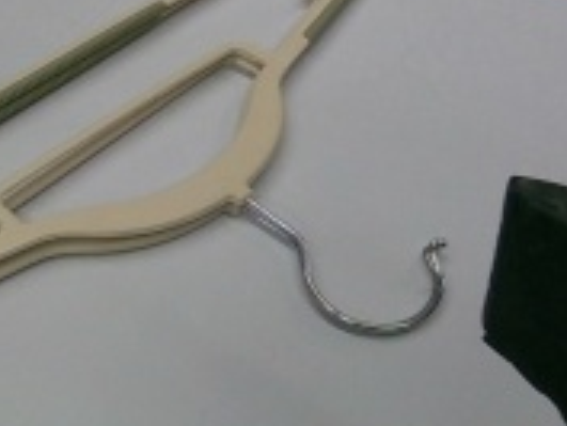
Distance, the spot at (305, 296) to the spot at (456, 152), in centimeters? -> Best guess: 10 cm.
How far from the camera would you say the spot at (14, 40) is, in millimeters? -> I'd estimate 358 mm.
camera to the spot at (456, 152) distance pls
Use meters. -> 0.31 m, roughly.
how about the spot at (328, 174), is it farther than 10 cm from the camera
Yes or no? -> Yes.
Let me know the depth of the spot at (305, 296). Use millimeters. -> Looks like 256 mm.
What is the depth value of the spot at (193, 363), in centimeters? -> It's 23 cm away.
